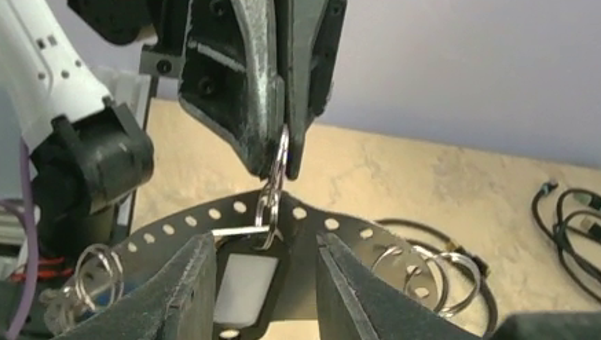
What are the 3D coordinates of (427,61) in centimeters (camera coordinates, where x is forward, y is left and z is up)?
(80.6, -17.0, 14.8)

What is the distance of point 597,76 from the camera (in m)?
0.858

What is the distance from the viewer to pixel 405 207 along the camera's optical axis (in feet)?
2.421

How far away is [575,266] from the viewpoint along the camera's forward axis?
73.6 centimetres

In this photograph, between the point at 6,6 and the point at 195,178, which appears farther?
the point at 195,178

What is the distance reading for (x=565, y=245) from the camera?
733 mm

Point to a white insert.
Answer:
(246,288)

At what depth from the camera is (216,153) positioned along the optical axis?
2.350 feet

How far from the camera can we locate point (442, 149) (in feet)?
2.819

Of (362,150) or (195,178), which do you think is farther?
(362,150)

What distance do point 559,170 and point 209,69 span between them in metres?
0.805

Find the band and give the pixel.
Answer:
(355, 230)

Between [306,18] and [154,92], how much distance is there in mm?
620

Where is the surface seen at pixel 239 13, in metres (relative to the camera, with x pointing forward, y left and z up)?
(0.183, 0.019, 0.049)

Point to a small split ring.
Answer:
(281, 163)

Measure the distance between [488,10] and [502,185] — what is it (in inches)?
9.32

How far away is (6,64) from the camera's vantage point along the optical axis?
0.445m

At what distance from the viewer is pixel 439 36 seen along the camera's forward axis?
0.784 metres

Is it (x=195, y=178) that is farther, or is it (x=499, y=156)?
(x=499, y=156)

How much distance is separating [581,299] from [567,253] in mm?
59
